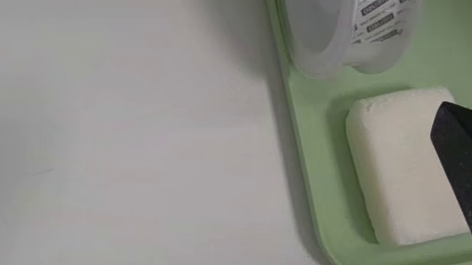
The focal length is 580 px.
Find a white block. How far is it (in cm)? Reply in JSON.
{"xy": [410, 199], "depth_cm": 31.4}
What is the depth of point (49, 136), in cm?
33.4
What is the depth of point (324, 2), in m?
0.297
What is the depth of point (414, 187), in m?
0.315
